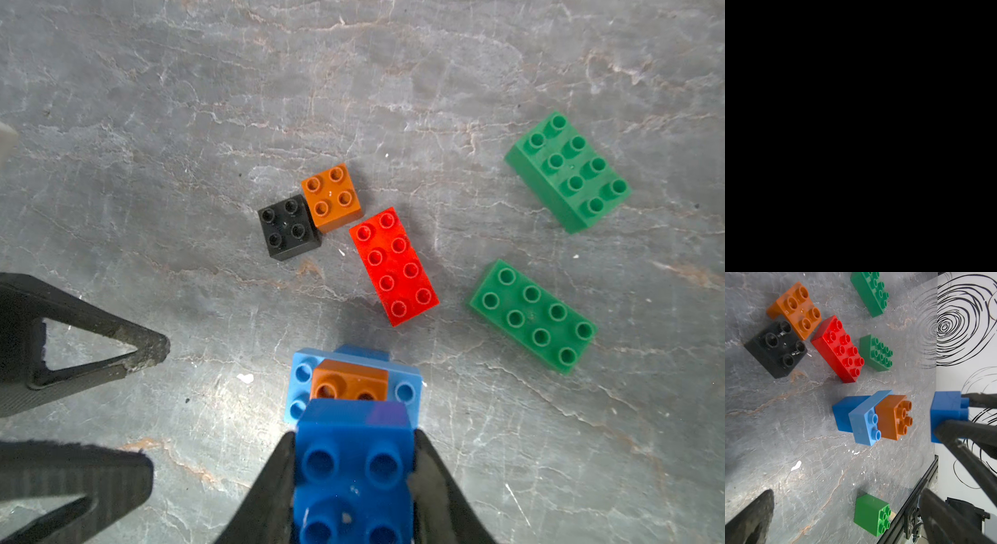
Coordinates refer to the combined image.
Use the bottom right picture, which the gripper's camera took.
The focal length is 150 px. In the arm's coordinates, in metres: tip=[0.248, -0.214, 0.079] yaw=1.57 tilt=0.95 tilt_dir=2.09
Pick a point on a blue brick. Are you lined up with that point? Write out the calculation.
Blue brick: at (945, 411)
Going straight down, the gripper lands at: (786, 465)
Offset right in the picture ≈ 0.066 m
Offset up in the picture ≈ 0.048 m
Picture right, in the arm's axes = (cos(yaw), sin(yaw)) = (cos(1.57), sin(1.57)) = (0.001, 1.000)
Picture up, in the arm's axes = (-sin(yaw), cos(yaw)) = (-1.000, 0.001)
Move = offset right × picture right + offset up × picture up = 0.066 × (0.001, 1.000) + 0.048 × (-1.000, 0.001) = (-0.048, 0.066) m
Target = tip + move = (0.248, -0.214) + (-0.048, 0.066) = (0.200, -0.148) m
Length of the move = √((-0.048)² + 0.066²) = 0.082 m
Lined up (within 0.02 m)? 0.082 ≥ 0.02, so no
